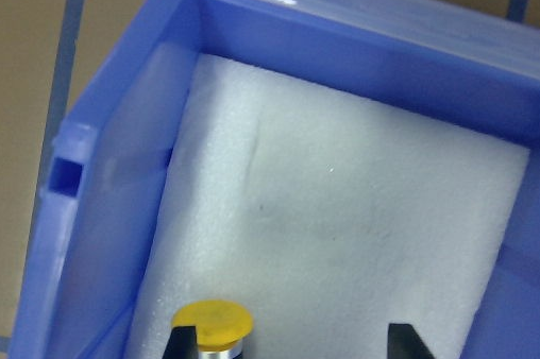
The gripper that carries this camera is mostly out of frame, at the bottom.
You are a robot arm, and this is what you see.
To reach the yellow button, the hand has to go left.
From the wrist cam's viewpoint, getting the tool on the blue bin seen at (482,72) means going up.
The forward distance from the fingertips along the gripper's pointing direction to the blue bin is 6.1 cm.
For alignment with the blue bin, the direction of travel is right.
The distance from the camera to the yellow button is 23.4 cm.
